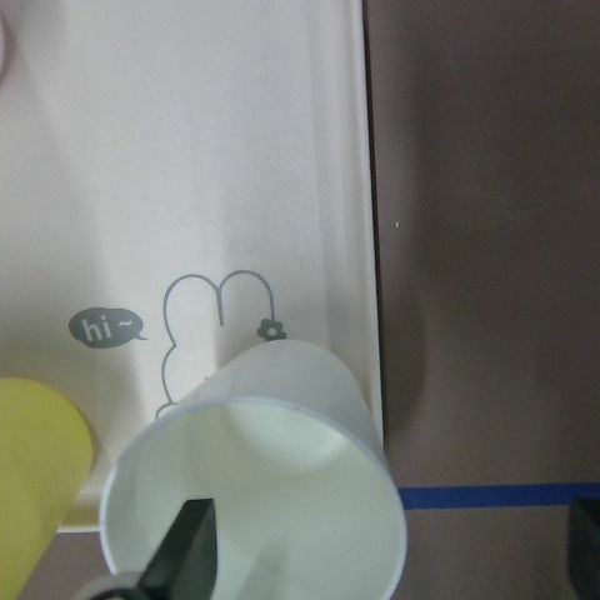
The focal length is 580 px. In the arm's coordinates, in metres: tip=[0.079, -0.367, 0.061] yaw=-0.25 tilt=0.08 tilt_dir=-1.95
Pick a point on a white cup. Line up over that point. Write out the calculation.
White cup: at (276, 440)
Where the gripper would land: (398, 510)
Error right in the image ≈ -0.043 m
Error up in the image ≈ -0.009 m (as if seen from straight overhead; perspective puts the point's pixel above the landing spot)
Image right, in the arm's axes = (cos(yaw), sin(yaw)) = (cos(-0.25), sin(-0.25)) = (0.969, -0.247)
Image up, in the arm's axes = (-sin(yaw), cos(yaw)) = (0.247, 0.969)
Move = error right × image right + error up × image up = -0.043 × (0.969, -0.247) + (-0.009) × (0.247, 0.969) = (-0.044, 0.002) m
Goal = tip + move = (0.079, -0.367) + (-0.044, 0.002) = (0.035, -0.365) m
Length of the move = √((-0.044)² + 0.002²) = 0.044 m
Lined up before the move (within 0.02 m)? 0.044 ≥ 0.02, so no
